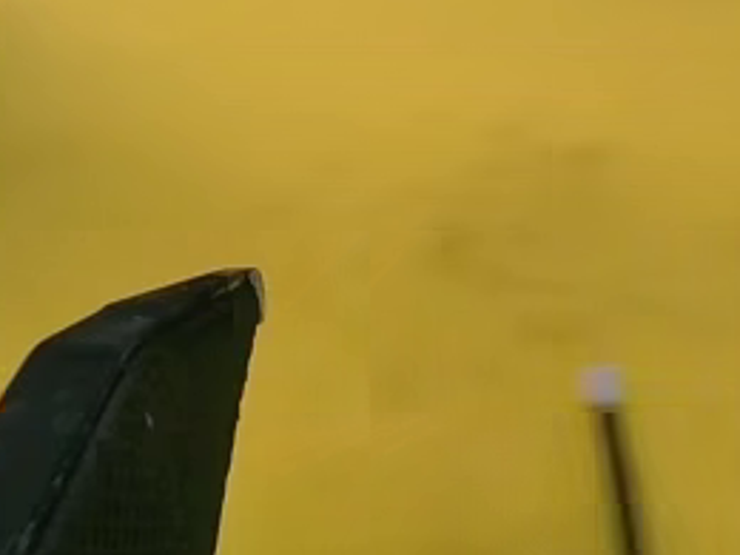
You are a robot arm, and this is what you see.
[request] Depth reading at the spot at pixel (x=599, y=229) in inches? No need to be exact.
[reply] 7
[request] What's the as-the-crow-flies distance from the spot at pixel (x=599, y=229) to the spot at pixel (x=24, y=496) in inches? No need to be exact.
[reply] 5
[request] Pick the nearer of the spot at pixel (x=391, y=234) and the spot at pixel (x=638, y=522).
[reply] spot at pixel (x=638, y=522)
